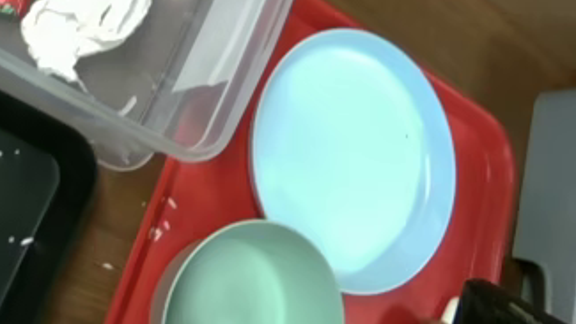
Question: What is the depth value of point <521, 323>?
1) 87 millimeters 2) 141 millimeters 3) 229 millimeters
Answer: 1)

Question: From point <396, 54>, how far is point <443, 7>?
1) 232 millimeters 2) 353 millimeters 3) 100 millimeters 4) 153 millimeters
Answer: 3)

Question: Identify whichever of point <316, 167> and point <443, 7> lies farther from the camera.
1) point <443, 7> 2) point <316, 167>
Answer: 1)

